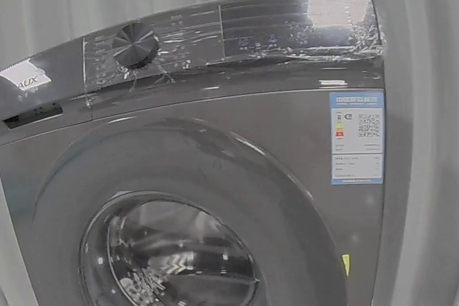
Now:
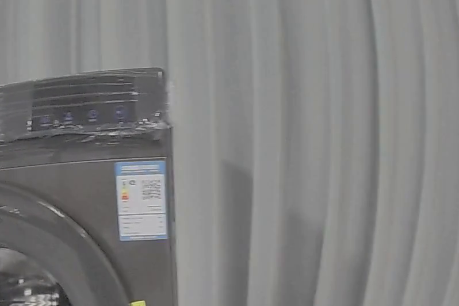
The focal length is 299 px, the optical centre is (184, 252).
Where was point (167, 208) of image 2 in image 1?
[383, 148]
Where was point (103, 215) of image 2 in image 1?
[312, 154]
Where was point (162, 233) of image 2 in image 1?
[377, 176]
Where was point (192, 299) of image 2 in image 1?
hidden
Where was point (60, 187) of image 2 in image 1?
[261, 121]
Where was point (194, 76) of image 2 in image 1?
hidden
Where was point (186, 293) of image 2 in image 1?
hidden
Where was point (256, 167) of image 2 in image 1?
[414, 114]
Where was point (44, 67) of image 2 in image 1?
hidden
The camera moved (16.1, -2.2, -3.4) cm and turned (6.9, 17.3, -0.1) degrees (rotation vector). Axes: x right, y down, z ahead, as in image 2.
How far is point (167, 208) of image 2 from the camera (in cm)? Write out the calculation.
Match in image 1: (383, 148)
Lens distortion: too large to triangulate
Depth by eye: about 41.2 cm
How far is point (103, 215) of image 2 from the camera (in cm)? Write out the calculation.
Match in image 1: (312, 154)
Lens distortion: too large to triangulate
Depth by eye: about 41.0 cm
